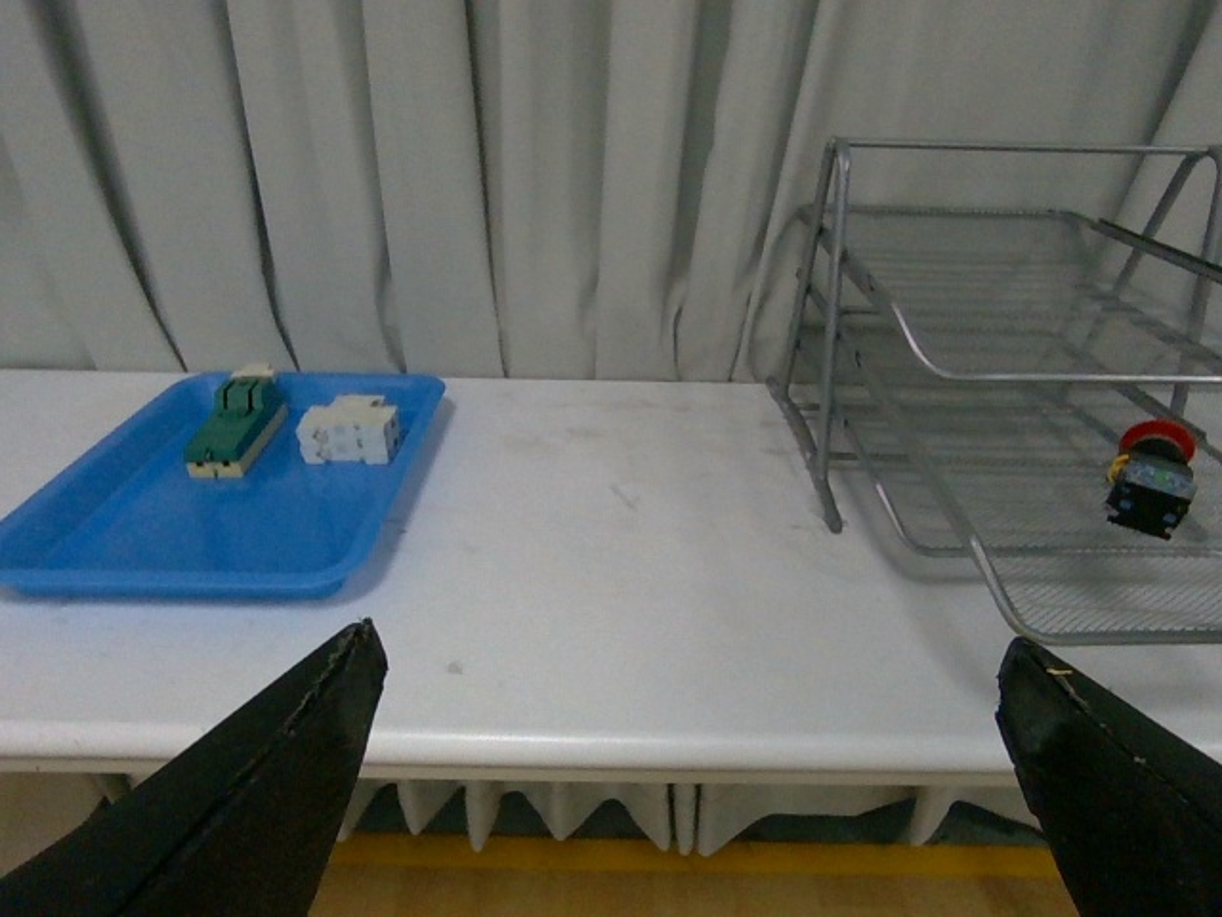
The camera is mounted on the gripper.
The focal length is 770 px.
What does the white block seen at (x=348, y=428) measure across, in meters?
About 0.08 m.
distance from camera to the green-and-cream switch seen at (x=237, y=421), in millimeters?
About 662 mm.
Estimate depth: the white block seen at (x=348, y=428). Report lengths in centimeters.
About 64 cm.
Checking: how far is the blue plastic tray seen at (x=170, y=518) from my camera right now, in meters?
About 0.59 m.
